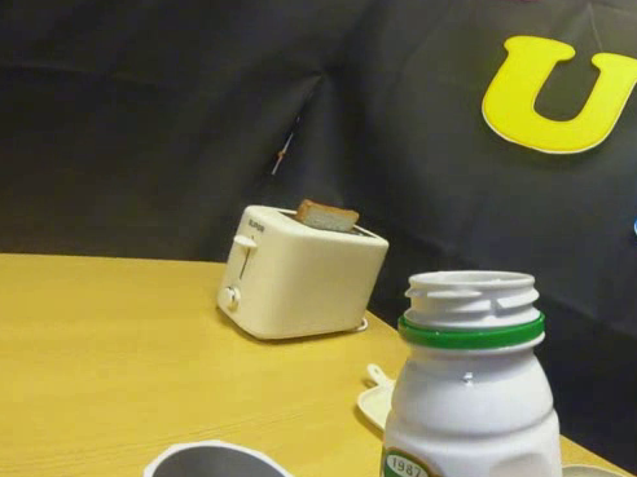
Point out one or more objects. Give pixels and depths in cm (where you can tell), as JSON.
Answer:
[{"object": "cream toaster", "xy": [301, 273], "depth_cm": 57.6}, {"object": "white juice bottle", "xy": [469, 466], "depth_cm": 7.7}, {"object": "wooden table", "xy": [29, 361]}, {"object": "small white dish", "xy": [377, 400], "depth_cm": 44.1}]

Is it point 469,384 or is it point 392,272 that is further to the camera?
point 392,272

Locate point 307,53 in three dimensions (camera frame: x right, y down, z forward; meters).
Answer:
(-0.090, -0.650, 1.205)

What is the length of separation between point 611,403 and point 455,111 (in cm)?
75.2

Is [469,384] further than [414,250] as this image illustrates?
No

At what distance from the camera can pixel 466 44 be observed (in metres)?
0.898

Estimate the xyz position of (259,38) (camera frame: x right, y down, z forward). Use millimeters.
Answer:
(-228, -655, 1088)

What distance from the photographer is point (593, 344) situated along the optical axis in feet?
1.851

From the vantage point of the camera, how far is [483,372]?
3.39 inches

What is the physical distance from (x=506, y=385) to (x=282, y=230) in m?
0.480

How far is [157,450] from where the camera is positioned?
288 millimetres

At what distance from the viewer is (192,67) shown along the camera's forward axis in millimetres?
1019

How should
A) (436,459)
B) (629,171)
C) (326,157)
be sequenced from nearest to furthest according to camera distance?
(436,459)
(629,171)
(326,157)

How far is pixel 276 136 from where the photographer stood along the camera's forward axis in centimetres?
128.1

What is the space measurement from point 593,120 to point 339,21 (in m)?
0.900

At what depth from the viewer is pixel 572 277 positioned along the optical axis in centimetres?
61.5

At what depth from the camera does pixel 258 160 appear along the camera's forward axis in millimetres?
1282

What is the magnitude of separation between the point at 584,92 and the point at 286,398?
782 millimetres
